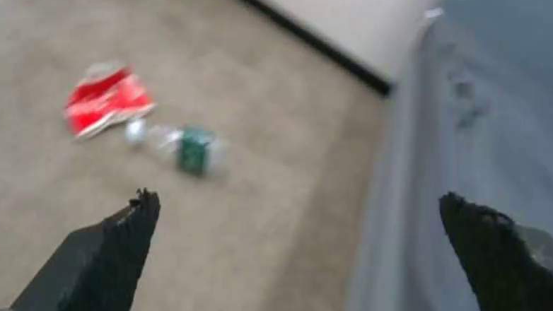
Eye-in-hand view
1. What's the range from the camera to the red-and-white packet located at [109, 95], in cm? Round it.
In camera coordinates, the red-and-white packet located at [109, 95] has a depth of 67 centimeters.
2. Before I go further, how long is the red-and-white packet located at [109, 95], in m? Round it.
Lengthwise, the red-and-white packet located at [109, 95] comes in at around 0.16 meters.
